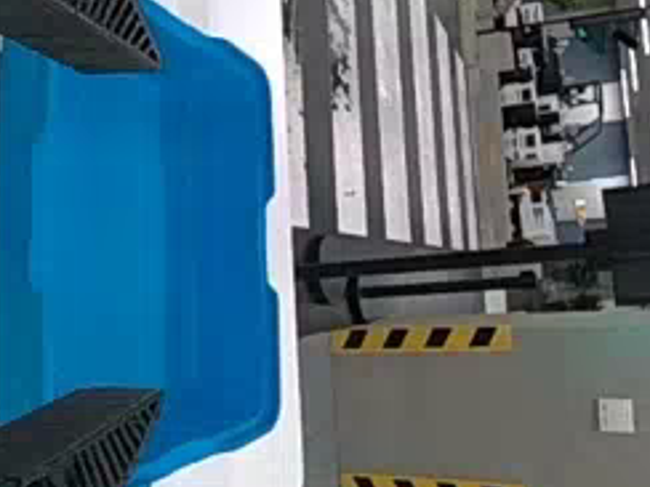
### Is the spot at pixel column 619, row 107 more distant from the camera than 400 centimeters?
Yes

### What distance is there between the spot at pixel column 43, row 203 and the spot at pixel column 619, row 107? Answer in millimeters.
About 8971 millimeters, straight-line.

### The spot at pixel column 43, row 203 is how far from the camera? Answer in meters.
Depth: 0.323 meters.

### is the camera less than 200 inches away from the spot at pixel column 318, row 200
Yes

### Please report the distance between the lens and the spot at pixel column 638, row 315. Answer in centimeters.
It's about 228.6 centimeters away.

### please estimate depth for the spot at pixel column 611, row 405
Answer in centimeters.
About 215.1 centimeters.

